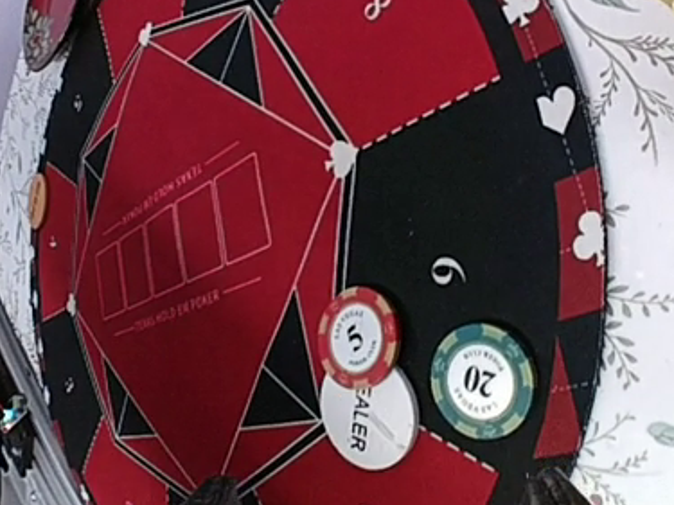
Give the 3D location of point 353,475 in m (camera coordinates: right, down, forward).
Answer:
(0.006, 0.091, 0.240)

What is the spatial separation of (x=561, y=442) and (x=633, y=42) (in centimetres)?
12.7

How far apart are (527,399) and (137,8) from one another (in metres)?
0.347

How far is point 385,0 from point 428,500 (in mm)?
194

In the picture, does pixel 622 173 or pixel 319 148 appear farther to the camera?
pixel 319 148

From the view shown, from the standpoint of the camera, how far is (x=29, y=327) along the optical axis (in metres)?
0.513

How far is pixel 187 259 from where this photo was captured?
1.051ft

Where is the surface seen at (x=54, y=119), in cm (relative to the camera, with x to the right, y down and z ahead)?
(-24.1, -10.8, 47.6)

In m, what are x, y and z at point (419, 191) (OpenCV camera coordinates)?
(0.030, -0.022, 0.219)

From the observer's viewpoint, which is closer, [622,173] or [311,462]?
[622,173]

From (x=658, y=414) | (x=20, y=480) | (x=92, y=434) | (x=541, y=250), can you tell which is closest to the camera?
(x=658, y=414)

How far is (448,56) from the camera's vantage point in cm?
21.0

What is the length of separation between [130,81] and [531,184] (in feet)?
0.943

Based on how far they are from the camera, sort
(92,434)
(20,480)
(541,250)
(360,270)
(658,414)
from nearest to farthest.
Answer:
(658,414)
(541,250)
(360,270)
(92,434)
(20,480)

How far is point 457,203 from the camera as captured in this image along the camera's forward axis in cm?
20.8

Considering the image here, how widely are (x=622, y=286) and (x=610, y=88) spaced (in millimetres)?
61

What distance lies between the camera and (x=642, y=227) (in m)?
0.165

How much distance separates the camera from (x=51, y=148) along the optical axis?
0.476 metres

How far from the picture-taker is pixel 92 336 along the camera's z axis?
40.8 centimetres

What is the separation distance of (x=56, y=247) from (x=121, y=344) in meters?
0.137

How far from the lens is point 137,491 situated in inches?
14.48

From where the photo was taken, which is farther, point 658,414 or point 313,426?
point 313,426

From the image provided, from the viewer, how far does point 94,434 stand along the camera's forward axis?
0.411 metres
